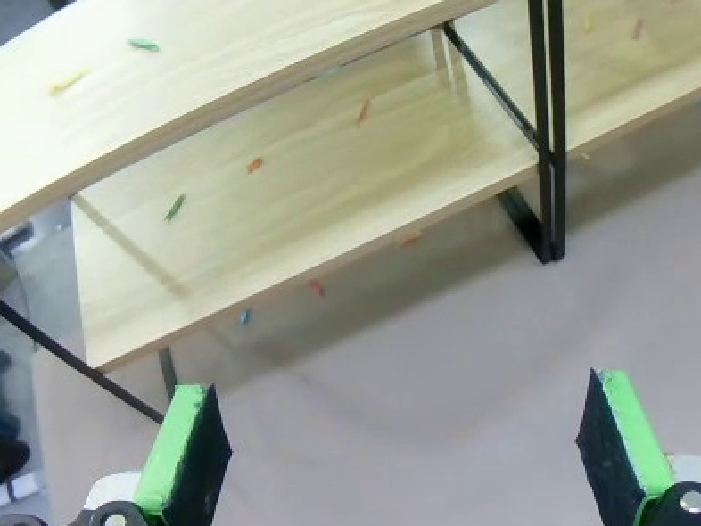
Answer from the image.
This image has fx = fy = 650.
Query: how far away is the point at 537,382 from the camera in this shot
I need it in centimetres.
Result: 56.0
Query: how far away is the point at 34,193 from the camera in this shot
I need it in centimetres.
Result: 34.9
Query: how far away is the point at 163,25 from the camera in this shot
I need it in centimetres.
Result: 39.7
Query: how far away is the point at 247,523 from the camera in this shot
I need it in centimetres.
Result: 56.6
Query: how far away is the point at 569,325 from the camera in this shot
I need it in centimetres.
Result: 57.8
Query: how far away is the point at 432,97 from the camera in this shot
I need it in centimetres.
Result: 55.2
